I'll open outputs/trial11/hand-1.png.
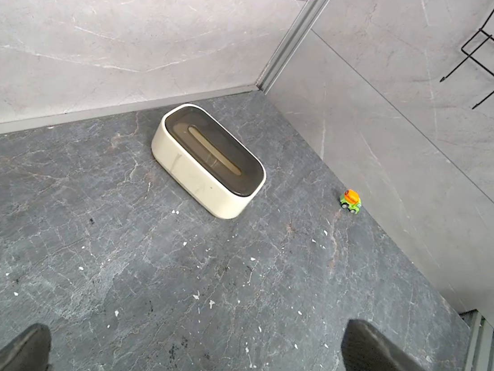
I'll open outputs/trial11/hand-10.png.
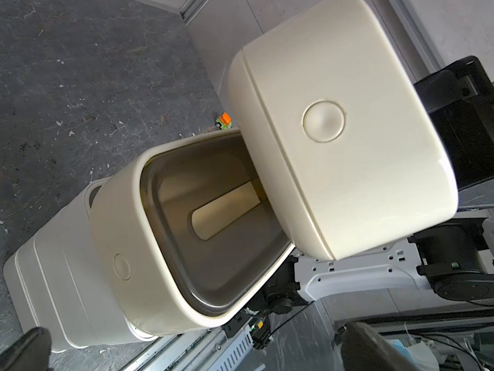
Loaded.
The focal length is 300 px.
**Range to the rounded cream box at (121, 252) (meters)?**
About 0.182 m.

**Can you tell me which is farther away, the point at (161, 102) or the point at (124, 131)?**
The point at (161, 102).

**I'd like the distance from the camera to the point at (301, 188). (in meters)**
About 0.136 m.

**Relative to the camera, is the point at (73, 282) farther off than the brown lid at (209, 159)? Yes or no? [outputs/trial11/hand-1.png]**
No.

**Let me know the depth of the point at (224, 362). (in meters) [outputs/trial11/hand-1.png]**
About 0.397 m.

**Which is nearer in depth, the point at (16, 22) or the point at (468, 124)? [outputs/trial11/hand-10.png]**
The point at (468, 124).

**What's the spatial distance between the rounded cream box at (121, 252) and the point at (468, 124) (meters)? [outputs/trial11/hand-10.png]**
About 0.246 m.

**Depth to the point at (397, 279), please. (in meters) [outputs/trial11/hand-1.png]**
About 0.701 m.

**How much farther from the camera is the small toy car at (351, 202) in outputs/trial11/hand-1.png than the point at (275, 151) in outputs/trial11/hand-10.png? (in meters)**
0.598 m.

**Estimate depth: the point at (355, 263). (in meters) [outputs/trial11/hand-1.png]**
About 0.653 m.

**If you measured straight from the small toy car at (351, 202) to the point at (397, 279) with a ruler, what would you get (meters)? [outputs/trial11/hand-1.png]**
About 0.171 m.

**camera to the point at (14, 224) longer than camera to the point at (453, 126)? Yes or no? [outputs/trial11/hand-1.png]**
No.

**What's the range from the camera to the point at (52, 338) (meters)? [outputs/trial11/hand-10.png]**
About 0.292 m.

